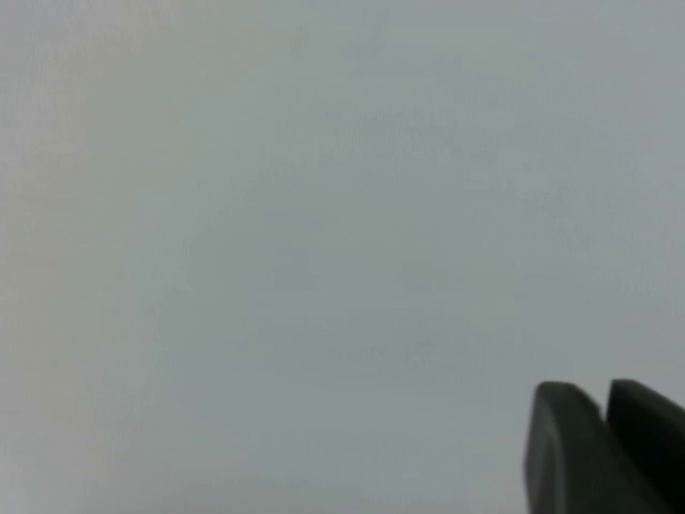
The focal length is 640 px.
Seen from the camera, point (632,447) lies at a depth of 9.8cm.
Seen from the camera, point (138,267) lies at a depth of 34.3cm.
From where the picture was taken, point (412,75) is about 32.0cm away.
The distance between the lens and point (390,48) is 31.8cm.
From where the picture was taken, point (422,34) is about 31.6cm away.
